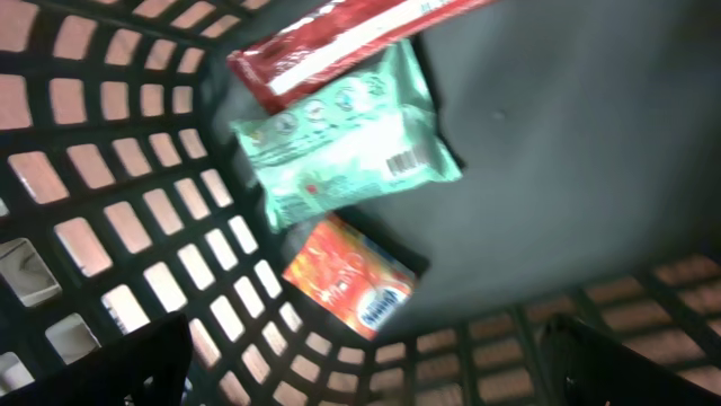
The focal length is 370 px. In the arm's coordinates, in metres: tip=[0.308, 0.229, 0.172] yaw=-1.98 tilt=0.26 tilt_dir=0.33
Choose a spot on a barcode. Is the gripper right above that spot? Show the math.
Barcode: at (409, 159)
Spot straight below the gripper: (402, 195)
Offset right in the picture ≈ 0.005 m
Offset up in the picture ≈ 0.027 m
Picture right, in the arm's axes = (cos(yaw), sin(yaw)) = (cos(-1.98), sin(-1.98)) = (-0.398, -0.917)
Picture up, in the arm's axes = (-sin(yaw), cos(yaw)) = (0.917, -0.398)
Move = offset right × picture right + offset up × picture up = 0.005 × (-0.398, -0.917) + 0.027 × (0.917, -0.398) = (0.023, -0.015) m
Target = tip + move = (0.308, 0.229) + (0.023, -0.015) = (0.331, 0.214) m
Length of the move = √(0.023² + (-0.015)²) = 0.027 m
Lined up (within 0.02 m)? 0.027 ≥ 0.02, so no
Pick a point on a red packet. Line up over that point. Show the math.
Red packet: at (344, 271)
Spot straight below the gripper: (402, 195)
Offset right in the picture ≈ -0.033 m
Offset up in the picture ≈ -0.045 m
Picture right, in the arm's axes = (cos(yaw), sin(yaw)) = (cos(-1.98), sin(-1.98)) = (-0.398, -0.917)
Picture up, in the arm's axes = (-sin(yaw), cos(yaw)) = (0.917, -0.398)
Move = offset right × picture right + offset up × picture up = -0.033 × (-0.398, -0.917) + (-0.045) × (0.917, -0.398) = (-0.028, 0.048) m
Target = tip + move = (0.308, 0.229) + (-0.028, 0.048) = (0.280, 0.277) m
Length of the move = √((-0.028)² + 0.048²) = 0.056 m
Already lined up (within 0.02 m)? 0.056 ≥ 0.02, so no
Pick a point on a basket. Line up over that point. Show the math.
Basket: at (139, 241)
Spot straight below the gripper: (402, 195)
Offset right in the picture ≈ -0.124 m
Offset up in the picture ≈ -0.010 m
Picture right, in the arm's axes = (cos(yaw), sin(yaw)) = (cos(-1.98), sin(-1.98)) = (-0.398, -0.917)
Picture up, in the arm's axes = (-sin(yaw), cos(yaw)) = (0.917, -0.398)
Move = offset right × picture right + offset up × picture up = -0.124 × (-0.398, -0.917) + (-0.010) × (0.917, -0.398) = (0.040, 0.118) m
Target = tip + move = (0.308, 0.229) + (0.040, 0.118) = (0.348, 0.347) m
Length of the move = √(0.040² + 0.118²) = 0.125 m
Already lined up (within 0.02 m)? 0.125 ≥ 0.02, so no
